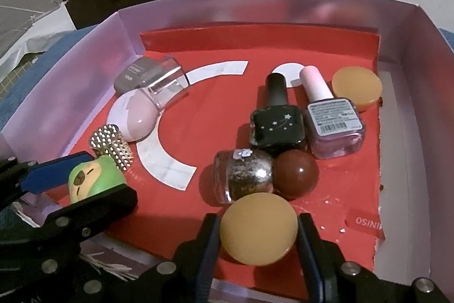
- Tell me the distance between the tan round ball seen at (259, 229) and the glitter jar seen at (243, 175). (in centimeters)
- About 3.1cm apart.
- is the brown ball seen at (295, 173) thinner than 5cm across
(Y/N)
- Y
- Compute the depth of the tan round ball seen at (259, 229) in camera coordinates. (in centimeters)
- 11.4cm.
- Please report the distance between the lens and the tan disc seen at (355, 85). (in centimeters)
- Maybe 16.8cm.
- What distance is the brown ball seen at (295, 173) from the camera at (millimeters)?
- Depth: 130mm.
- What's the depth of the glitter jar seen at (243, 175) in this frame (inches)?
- The glitter jar seen at (243, 175) sits about 5.2in away.
